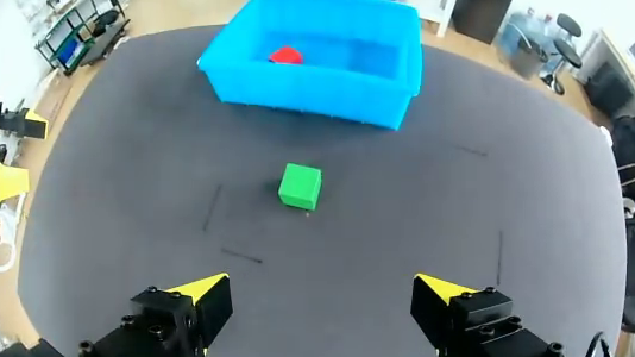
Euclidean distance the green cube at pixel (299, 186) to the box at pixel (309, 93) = 4 inches
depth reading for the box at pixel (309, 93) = 9 inches
